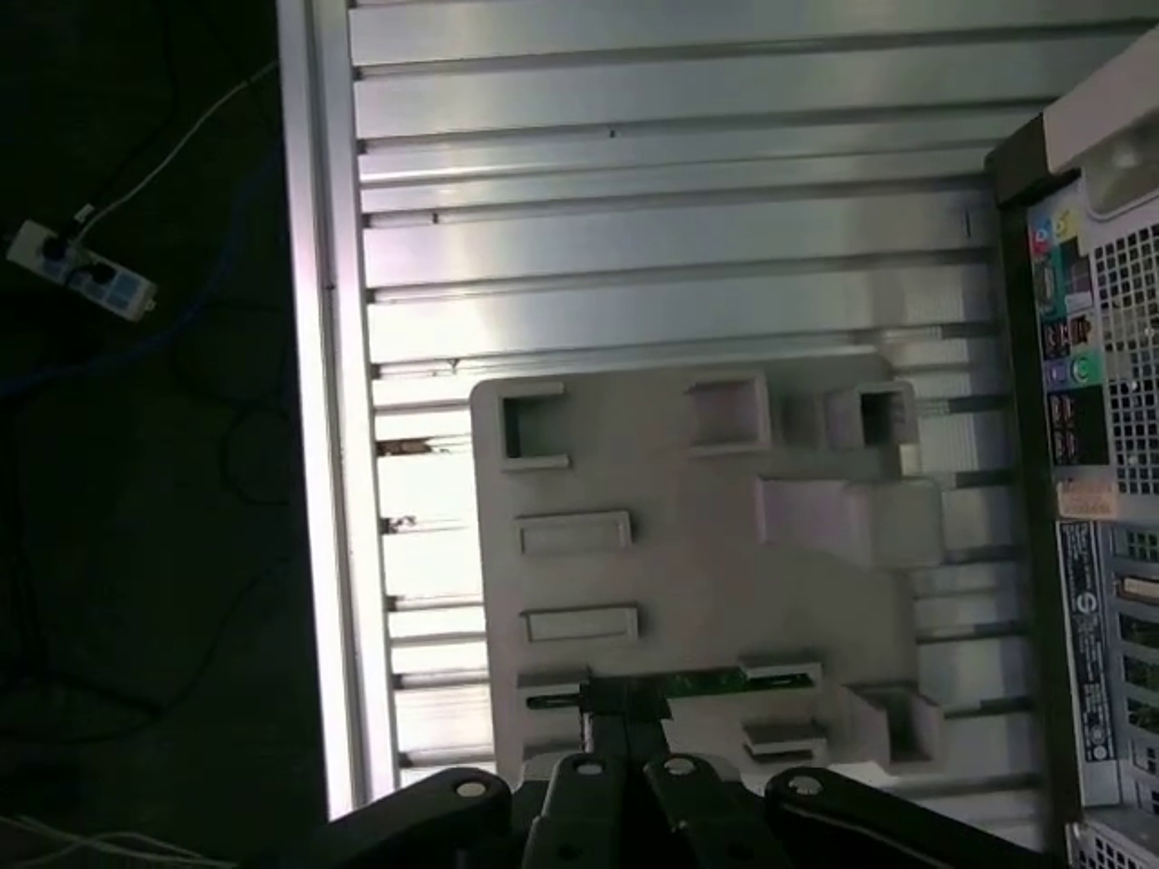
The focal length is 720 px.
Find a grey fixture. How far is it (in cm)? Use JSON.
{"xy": [707, 580], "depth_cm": 36.1}
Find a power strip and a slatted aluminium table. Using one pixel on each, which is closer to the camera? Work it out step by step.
Power strip: at (82, 267), depth ≈ 115.1 cm
Slatted aluminium table: at (689, 238), depth ≈ 37.6 cm
Comparison: 37.6 < 115.1
Closer to the camera: slatted aluminium table
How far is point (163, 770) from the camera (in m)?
1.17
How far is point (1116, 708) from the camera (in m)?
0.35
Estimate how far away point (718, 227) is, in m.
0.38
